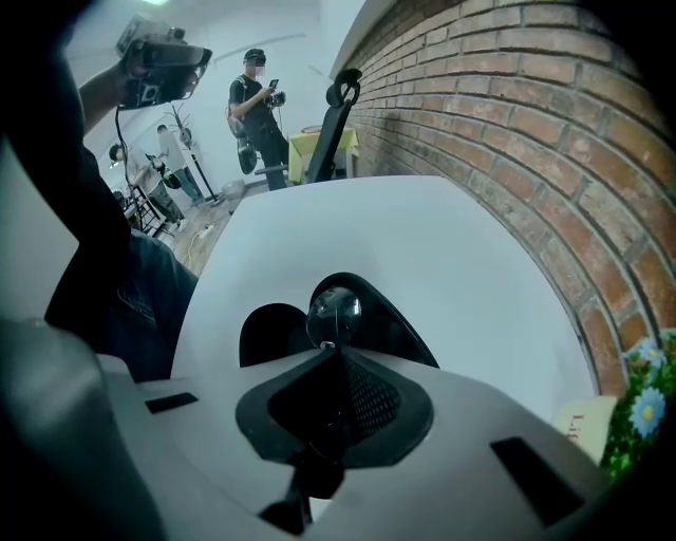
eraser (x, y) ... Not found
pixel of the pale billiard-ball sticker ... Can't see any pale billiard-ball sticker
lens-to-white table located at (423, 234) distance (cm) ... 24.7
